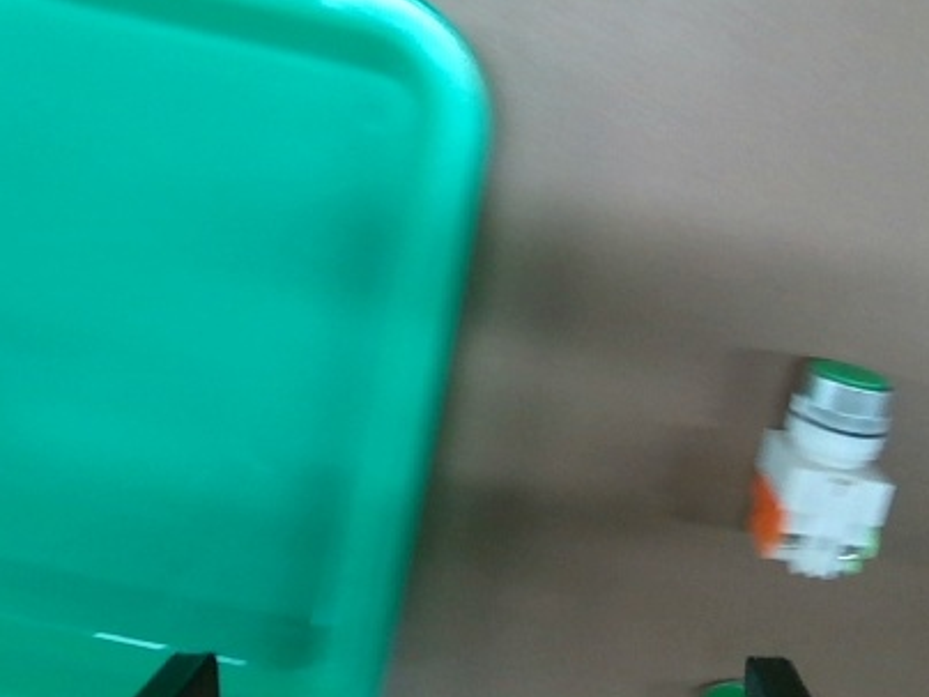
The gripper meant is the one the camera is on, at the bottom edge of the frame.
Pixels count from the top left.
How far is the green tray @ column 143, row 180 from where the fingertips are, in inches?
From the fingertips, the distance to the green tray comes to 7.9 inches.

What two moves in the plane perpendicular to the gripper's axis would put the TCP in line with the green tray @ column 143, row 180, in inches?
To center the green tray @ column 143, row 180 on the tool axis, the gripper moves 4.6 inches left and 4.0 inches up.

